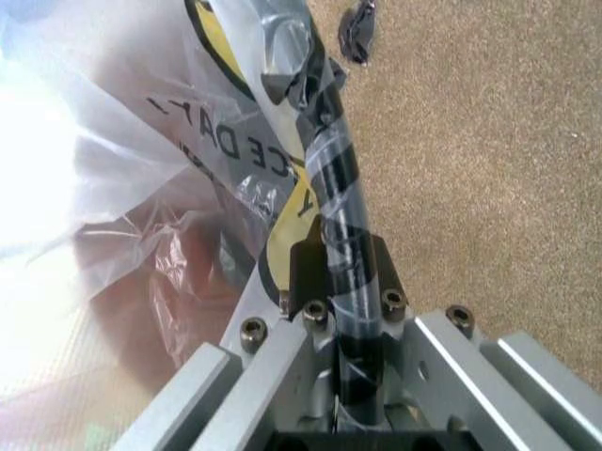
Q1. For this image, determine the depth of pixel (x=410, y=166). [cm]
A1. 36.4 centimetres

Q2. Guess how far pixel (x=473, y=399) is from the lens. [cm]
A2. 6.2 centimetres

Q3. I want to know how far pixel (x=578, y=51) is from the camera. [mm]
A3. 278 millimetres

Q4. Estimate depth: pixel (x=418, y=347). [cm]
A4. 8.0 centimetres

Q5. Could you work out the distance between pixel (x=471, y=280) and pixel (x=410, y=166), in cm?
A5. 11.7 centimetres

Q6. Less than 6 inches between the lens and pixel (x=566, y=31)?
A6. nope

